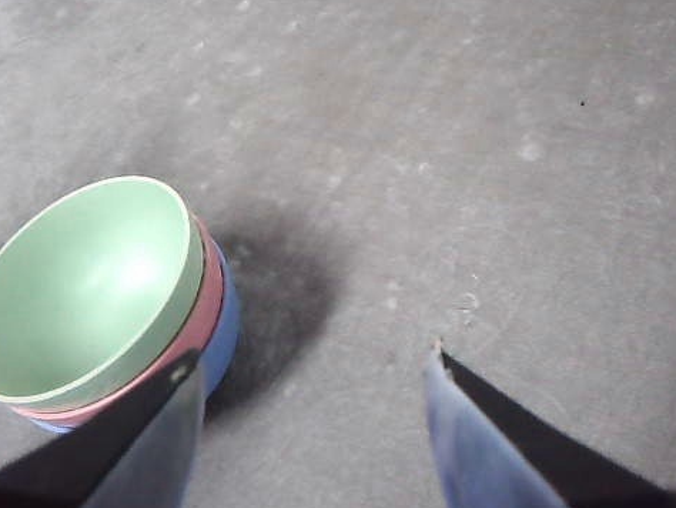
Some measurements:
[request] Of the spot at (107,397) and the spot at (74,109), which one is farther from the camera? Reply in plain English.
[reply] The farther one is the spot at (74,109).
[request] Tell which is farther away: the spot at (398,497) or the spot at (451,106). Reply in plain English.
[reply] My answer is the spot at (451,106).
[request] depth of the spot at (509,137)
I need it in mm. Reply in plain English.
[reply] Estimated at 485 mm.
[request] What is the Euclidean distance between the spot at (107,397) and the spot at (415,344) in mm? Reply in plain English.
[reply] It's about 187 mm.
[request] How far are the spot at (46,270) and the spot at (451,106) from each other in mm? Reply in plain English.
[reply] Just about 328 mm.
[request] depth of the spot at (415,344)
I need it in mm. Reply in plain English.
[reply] That's 409 mm.
